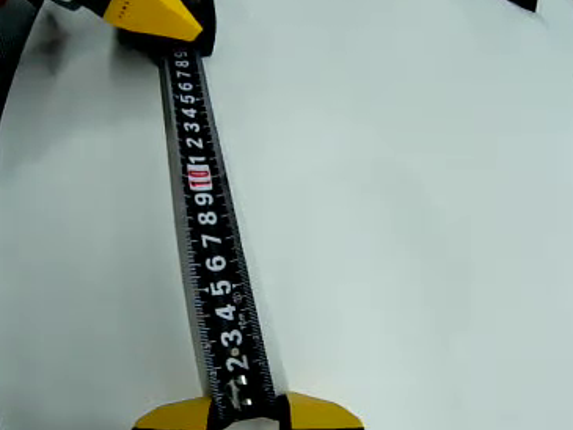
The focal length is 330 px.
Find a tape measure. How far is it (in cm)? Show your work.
Position in the image: (215, 272)
Edge pixels: (179, 241), (237, 228)
Size in the image = √((237 − 179)² + (241 − 228)²) = 59 px
Real size ≈ 2.4 cm
Depth = focal length × real size / size in the image = 330 × 2.4 / 59 = 13.4 cm
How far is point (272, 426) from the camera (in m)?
0.122
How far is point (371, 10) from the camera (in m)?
0.204
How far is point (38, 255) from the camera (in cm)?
14.5
